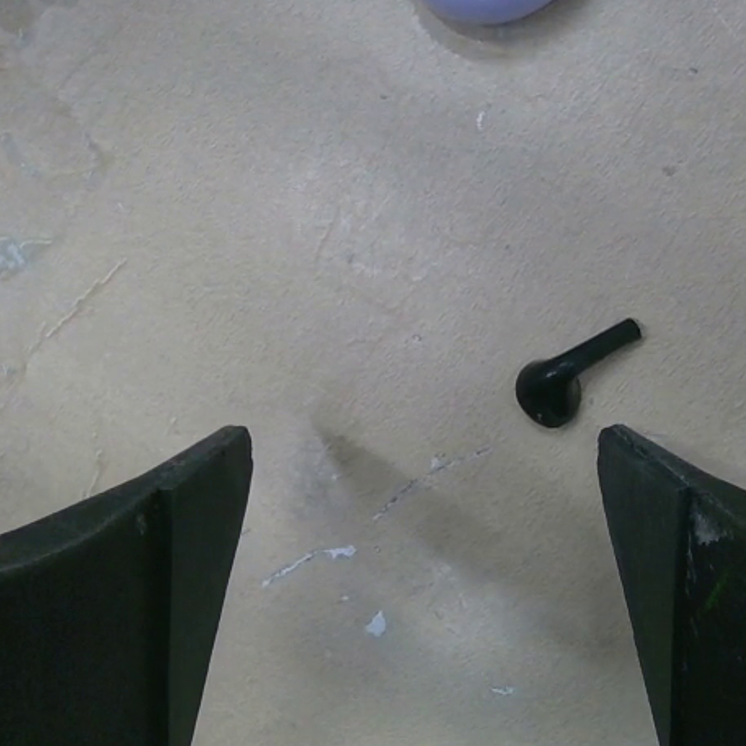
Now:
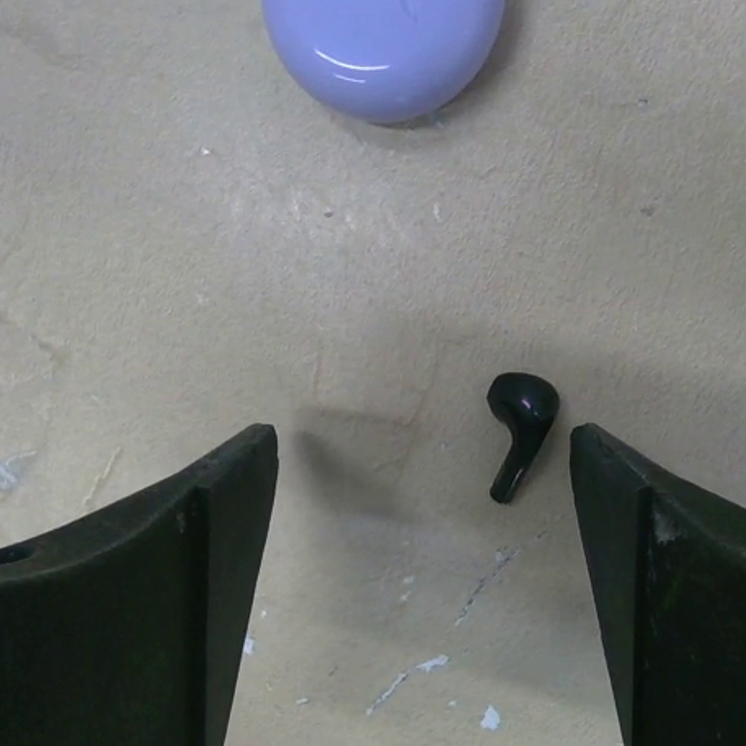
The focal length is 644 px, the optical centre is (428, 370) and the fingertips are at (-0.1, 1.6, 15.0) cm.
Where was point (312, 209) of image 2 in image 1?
[370, 87]
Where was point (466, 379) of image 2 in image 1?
[458, 281]
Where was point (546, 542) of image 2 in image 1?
[483, 460]
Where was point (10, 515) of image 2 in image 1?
[6, 294]
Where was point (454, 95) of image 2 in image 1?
[526, 10]
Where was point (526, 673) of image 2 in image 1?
[425, 587]
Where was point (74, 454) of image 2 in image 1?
[84, 253]
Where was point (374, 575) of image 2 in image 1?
[312, 447]
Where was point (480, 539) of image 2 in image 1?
[423, 440]
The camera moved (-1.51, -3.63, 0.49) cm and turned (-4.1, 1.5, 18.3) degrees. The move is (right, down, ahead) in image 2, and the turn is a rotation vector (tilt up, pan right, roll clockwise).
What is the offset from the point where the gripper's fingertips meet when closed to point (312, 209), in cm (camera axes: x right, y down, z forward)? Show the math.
In image 1: (370, 87)
Lens distortion: small
Without the rotation = (370, 87) rotated by (4.1, -1.5, -18.3) degrees = (254, 66)
Disparity in y = 66 - 209 = -143 px
Pixels from centre = 66 - 370 = -304 px
Depth = (focal length * move down - pixels from centre * move ahead) / disparity = (644 * (-3.63) - (-304) * 0.49) / (-143) = (-2337.72 - (-148.96)) / (-143) = -2188.76 / (-143) = 15.3 cm
Right of the camera = (x - centre x) * depth / focal length = (312 - 428) * 15.3 / 644 = -2.8 cm
Down from the camera = (y - centre y) * depth / focal length = (209 - 370) * 15.3 / 644 = -3.8 cm
From the fingertips = (right, down, depth) - fingertips = (-2.8, -3.8, 15.3) - (-0.1, 1.6, 15.0) = (-2.7, -5.4, 0.3) cm
Is that point where the fingertips would close? no
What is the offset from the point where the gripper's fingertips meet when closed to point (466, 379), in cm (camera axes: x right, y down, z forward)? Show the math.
In image 1: (458, 281)
Lens distortion: small
Without the rotation = (458, 281) rotated by (4.1, -1.5, -18.3) degrees = (404, 232)
Disparity in y = 232 - 379 = -147 px
Pixels from centre = 232 - 370 = -138 px
Depth = (focal length * move down - pixels from centre * move ahead) / disparity = (644 * (-3.63) - (-138) * 0.49) / (-147) = (-2337.72 - (-67.62)) / (-147) = -2270.1 / (-147) = 15.4 cm
Right of the camera = (x - centre x) * depth / focal length = (466 - 428) * 15.4 / 644 = 0.9 cm
Down from the camera = (y - centre y) * depth / focal length = (379 - 370) * 15.4 / 644 = 0.2 cm
From the fingertips = (right, down, depth) - fingertips = (0.9, 0.2, 15.4) - (-0.1, 1.6, 15.0) = (1.0, -1.4, 0.4) cm
Is that point where the fingertips would close? maybe
